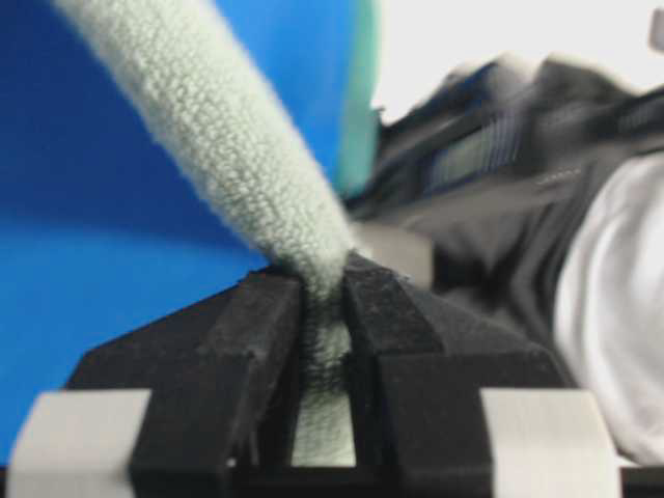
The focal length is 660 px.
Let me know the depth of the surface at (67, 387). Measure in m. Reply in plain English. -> In this image, the depth of the surface at (67, 387) is roughly 0.095 meters.
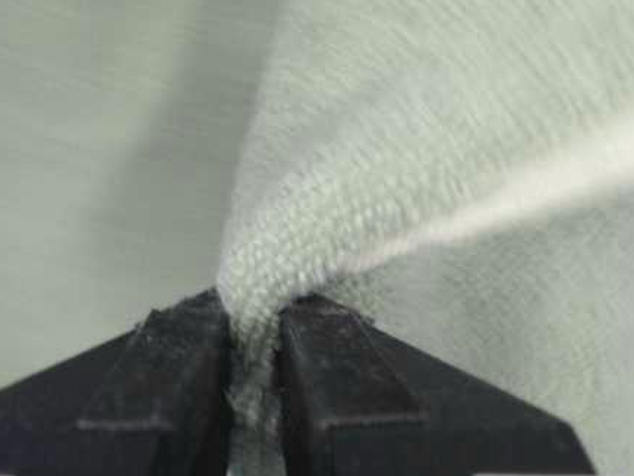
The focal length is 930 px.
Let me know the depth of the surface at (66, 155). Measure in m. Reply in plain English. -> In this image, the depth of the surface at (66, 155) is roughly 0.195 meters.
